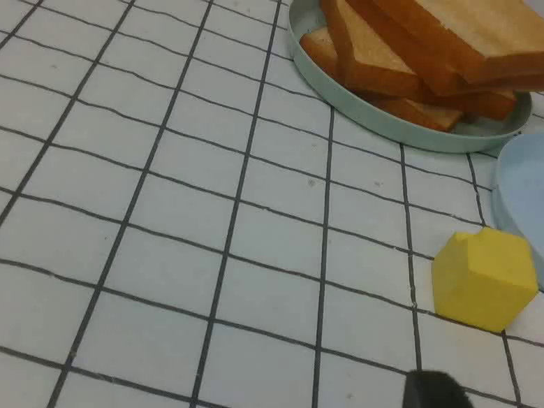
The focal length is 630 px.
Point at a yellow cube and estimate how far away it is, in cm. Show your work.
Position in the image: (483, 270)
Opposite edges: (433, 262), (536, 293)
Size in the image = sqrt((536 - 433)^2 + (293 - 262)^2) = 108 px
Real size: about 5.2 cm
Depth = focal length * real size / size in the image = 630 * 5.2 / 108 = 30.3 cm
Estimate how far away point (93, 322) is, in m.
0.247
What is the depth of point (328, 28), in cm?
42.8
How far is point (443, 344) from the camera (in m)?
0.294
